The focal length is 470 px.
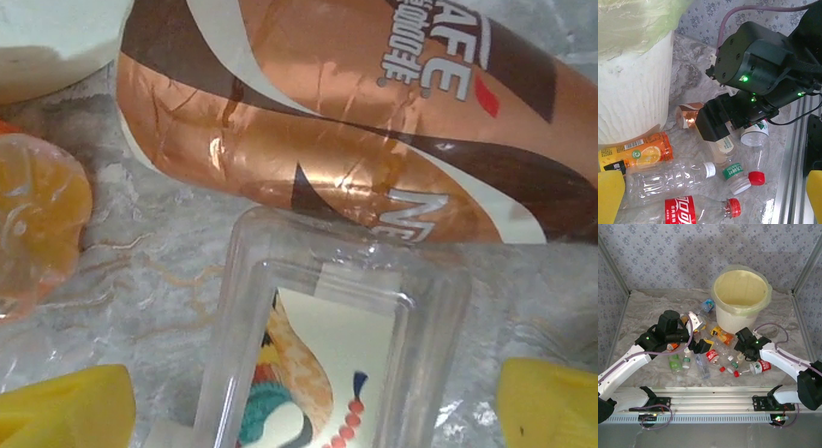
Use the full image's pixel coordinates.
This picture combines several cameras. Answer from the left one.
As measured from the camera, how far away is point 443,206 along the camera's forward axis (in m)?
0.10

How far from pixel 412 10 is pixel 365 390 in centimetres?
7.9

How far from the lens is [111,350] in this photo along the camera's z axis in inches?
7.08

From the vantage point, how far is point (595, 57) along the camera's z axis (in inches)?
5.27

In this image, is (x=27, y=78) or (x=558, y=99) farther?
(x=27, y=78)

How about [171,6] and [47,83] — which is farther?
[47,83]

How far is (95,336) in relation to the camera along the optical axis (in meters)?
0.18

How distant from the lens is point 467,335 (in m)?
0.15

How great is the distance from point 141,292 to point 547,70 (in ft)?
0.48

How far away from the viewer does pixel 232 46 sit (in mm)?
93

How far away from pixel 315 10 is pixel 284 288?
5.7 centimetres

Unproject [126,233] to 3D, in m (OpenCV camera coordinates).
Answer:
(-0.063, 0.003, 0.174)

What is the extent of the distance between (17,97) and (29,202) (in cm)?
4.8

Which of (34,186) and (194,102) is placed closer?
(194,102)

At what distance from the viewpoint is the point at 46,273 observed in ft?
0.51

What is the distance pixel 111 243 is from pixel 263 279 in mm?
95

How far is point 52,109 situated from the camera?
0.18 meters

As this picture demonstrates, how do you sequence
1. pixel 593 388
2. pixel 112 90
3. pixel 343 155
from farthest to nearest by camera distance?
pixel 112 90 > pixel 343 155 > pixel 593 388

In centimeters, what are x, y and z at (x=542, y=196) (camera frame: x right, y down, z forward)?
(5.2, -0.6, 9.8)

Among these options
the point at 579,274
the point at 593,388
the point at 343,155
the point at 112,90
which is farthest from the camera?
the point at 112,90

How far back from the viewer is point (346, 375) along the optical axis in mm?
97

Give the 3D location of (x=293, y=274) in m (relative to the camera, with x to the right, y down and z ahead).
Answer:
(-0.001, 0.011, 0.101)

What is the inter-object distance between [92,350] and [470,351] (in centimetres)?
13.7
